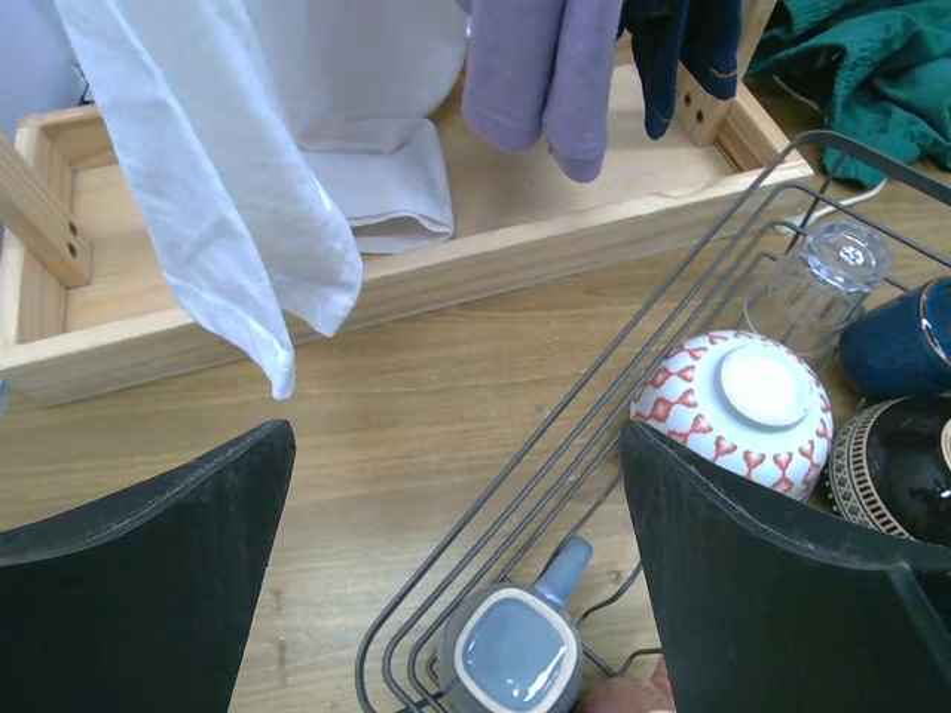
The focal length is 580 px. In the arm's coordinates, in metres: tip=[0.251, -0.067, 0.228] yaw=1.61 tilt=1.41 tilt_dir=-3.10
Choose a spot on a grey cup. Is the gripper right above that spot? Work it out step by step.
Grey cup: at (510, 652)
Where the gripper would land: (464, 588)
Offset right in the image ≈ 0.018 m
Offset up in the image ≈ -0.043 m
Image right, in the arm's axes = (cos(yaw), sin(yaw)) = (cos(1.61), sin(1.61)) = (-0.039, 0.999)
Image up, in the arm's axes = (-sin(yaw), cos(yaw)) = (-0.999, -0.039)
Move = offset right · image right + offset up · image up = 0.018 · (-0.039, 0.999) + (-0.043) · (-0.999, -0.039) = (0.042, 0.020) m
Goal = tip + move = (0.251, -0.067) + (0.042, 0.020) = (0.293, -0.047) m
Length of the move = √(0.042² + 0.020²) = 0.047 m
Lined up (within 0.02 m)? 0.047 ≥ 0.02, so no
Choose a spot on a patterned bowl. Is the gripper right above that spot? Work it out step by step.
Patterned bowl: at (731, 392)
Where the gripper would land: (464, 588)
Offset right in the image ≈ 0.140 m
Offset up in the image ≈ 0.084 m
Image right, in the arm's axes = (cos(yaw), sin(yaw)) = (cos(1.61), sin(1.61)) = (-0.039, 0.999)
Image up, in the arm's axes = (-sin(yaw), cos(yaw)) = (-0.999, -0.039)
Move = offset right · image right + offset up · image up = 0.140 · (-0.039, 0.999) + 0.084 · (-0.999, -0.039) = (-0.089, 0.137) m
Goal = tip + move = (0.251, -0.067) + (-0.089, 0.137) = (0.162, 0.070) m
Length of the move = √((-0.089)² + 0.137²) = 0.163 m
Lined up (within 0.02 m)? 0.163 ≥ 0.02, so no
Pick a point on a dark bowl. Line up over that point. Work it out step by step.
Dark bowl: at (889, 471)
Where the gripper would land: (464, 588)
Offset right in the image ≈ 0.224 m
Offset up in the image ≈ 0.046 m
Image right, in the arm's axes = (cos(yaw), sin(yaw)) = (cos(1.61), sin(1.61)) = (-0.039, 0.999)
Image up, in the arm's axes = (-sin(yaw), cos(yaw)) = (-0.999, -0.039)
Move = offset right · image right + offset up · image up = 0.224 · (-0.039, 0.999) + 0.046 · (-0.999, -0.039) = (-0.055, 0.222) m
Goal = tip + move = (0.251, -0.067) + (-0.055, 0.222) = (0.196, 0.155) m
Length of the move = √((-0.055)² + 0.222²) = 0.229 m
Lined up already (within 0.02 m)? 0.229 ≥ 0.02, so no
